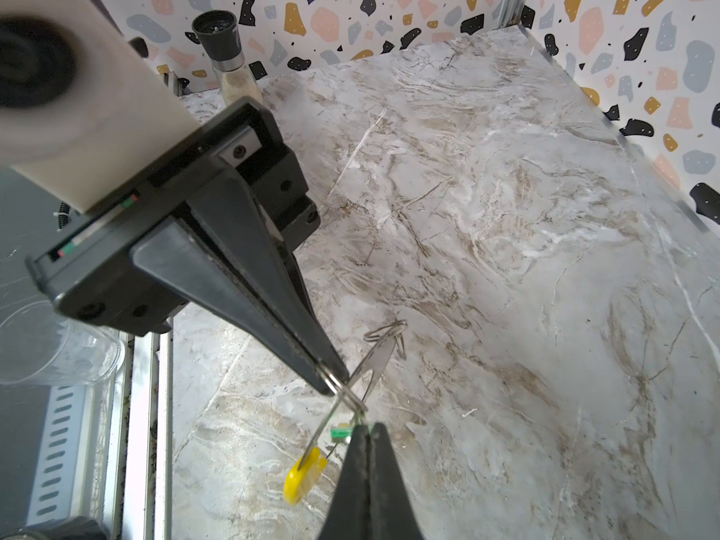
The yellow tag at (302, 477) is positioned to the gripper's left.
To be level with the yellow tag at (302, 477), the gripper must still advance 0.5 in.
